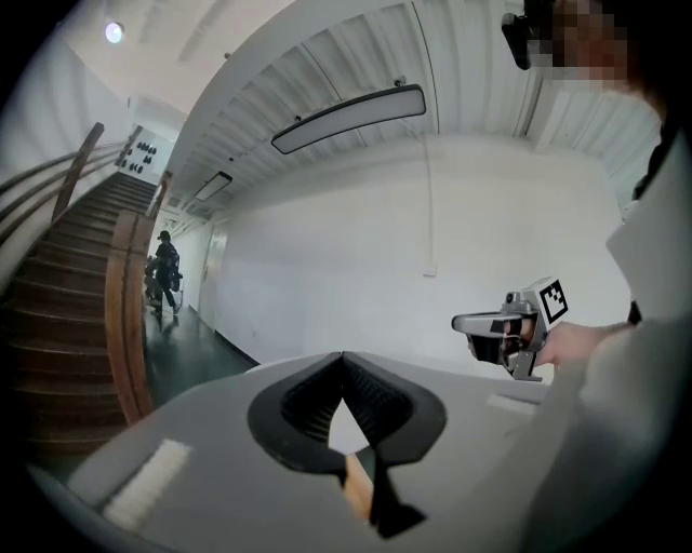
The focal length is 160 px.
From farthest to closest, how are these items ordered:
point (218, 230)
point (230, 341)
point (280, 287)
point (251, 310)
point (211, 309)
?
point (218, 230)
point (211, 309)
point (230, 341)
point (251, 310)
point (280, 287)

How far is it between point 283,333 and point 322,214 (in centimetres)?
129.0

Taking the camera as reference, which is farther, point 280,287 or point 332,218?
point 280,287

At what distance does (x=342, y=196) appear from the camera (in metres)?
1.506

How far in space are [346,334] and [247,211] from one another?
2.466 metres

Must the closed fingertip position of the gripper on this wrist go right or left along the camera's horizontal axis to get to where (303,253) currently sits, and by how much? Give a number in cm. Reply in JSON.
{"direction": "left", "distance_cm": 40.4}

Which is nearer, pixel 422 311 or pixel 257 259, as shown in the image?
pixel 422 311

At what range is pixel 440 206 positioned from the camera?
42.33 inches

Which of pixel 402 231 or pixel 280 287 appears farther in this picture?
pixel 280 287

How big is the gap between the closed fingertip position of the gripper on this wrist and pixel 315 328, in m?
1.412

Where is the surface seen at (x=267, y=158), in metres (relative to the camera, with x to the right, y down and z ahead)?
(-0.975, -1.522, 1.760)

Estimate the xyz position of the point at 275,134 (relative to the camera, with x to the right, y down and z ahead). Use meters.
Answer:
(-0.727, -1.520, 1.372)

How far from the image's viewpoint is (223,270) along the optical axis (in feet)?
8.094

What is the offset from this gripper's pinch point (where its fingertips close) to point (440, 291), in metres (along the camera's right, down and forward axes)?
(0.660, 0.061, 0.900)

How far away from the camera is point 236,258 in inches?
90.01

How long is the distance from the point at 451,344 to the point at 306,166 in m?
2.378

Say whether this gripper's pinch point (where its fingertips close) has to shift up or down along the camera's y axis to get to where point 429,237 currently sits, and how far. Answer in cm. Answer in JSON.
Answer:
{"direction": "up", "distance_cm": 32.5}

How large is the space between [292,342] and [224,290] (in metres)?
1.719

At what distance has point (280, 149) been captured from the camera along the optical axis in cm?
119.9

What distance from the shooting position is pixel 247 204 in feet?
7.909

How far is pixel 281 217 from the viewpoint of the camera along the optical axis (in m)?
1.885

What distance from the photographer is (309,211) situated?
5.492ft

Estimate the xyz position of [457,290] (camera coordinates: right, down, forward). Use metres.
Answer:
(0.773, 0.105, 0.957)

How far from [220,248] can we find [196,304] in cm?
164.5

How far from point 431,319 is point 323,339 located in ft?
2.930

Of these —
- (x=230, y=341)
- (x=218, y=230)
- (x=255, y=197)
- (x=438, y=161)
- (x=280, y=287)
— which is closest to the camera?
(x=438, y=161)

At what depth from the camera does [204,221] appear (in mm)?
3363
